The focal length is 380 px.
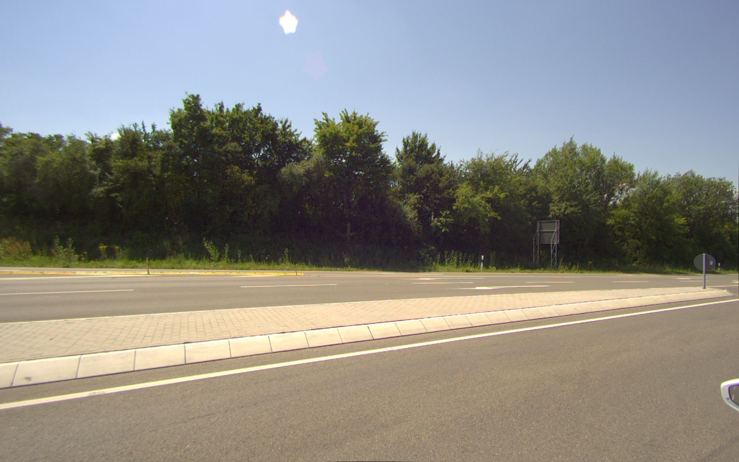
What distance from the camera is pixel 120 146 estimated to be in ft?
78.9

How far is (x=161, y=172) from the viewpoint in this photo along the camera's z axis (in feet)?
80.0

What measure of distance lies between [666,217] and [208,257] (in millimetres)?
47053

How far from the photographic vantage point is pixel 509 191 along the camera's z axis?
33.9 meters

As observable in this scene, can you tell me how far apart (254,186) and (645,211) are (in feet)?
132

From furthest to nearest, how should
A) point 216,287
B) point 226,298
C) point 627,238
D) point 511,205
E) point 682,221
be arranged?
point 682,221 > point 627,238 > point 511,205 > point 216,287 > point 226,298

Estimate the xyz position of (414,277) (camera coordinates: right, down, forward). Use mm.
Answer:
(1674, 1651, 15056)

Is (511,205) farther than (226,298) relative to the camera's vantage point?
Yes

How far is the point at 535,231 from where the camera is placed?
32.6m

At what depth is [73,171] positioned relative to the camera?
2405cm

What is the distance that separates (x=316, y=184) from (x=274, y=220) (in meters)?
4.30

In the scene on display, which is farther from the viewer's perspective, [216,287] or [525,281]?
[525,281]

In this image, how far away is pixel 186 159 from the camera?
25.0m

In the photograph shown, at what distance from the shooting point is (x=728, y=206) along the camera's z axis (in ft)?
149

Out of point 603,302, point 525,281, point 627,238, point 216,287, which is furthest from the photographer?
point 627,238

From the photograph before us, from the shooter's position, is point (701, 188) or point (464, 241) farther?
point (701, 188)

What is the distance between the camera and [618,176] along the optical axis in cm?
3597

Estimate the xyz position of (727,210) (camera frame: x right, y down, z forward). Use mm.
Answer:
(43069, -2759, 46009)

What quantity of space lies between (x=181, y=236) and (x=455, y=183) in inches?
842

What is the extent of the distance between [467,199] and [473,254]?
422cm

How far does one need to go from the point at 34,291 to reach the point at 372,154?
21.5 metres

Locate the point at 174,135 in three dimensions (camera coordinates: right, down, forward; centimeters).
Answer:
(-1341, -642, 2574)

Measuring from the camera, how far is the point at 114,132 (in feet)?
80.3
